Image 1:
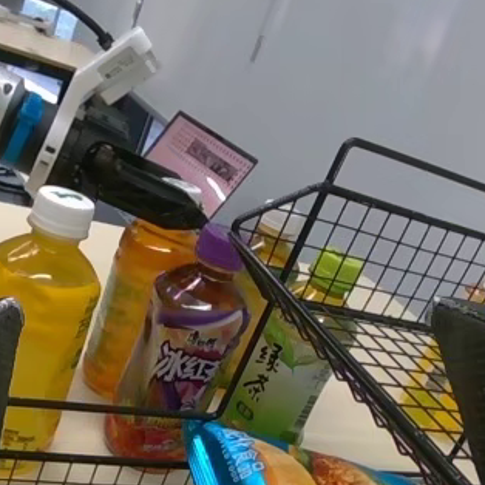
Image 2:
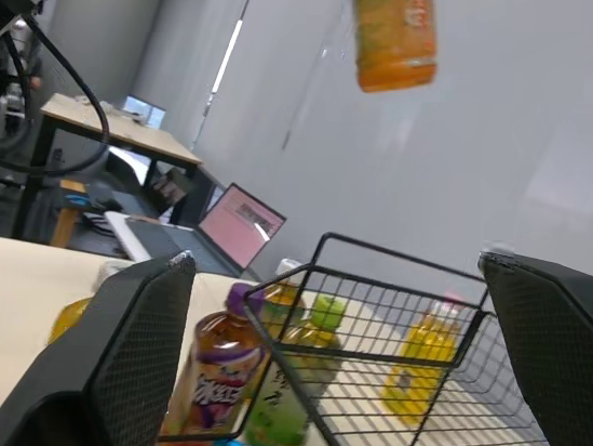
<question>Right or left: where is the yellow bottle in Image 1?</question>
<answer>left</answer>
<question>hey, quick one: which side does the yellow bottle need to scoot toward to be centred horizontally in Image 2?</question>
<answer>left</answer>
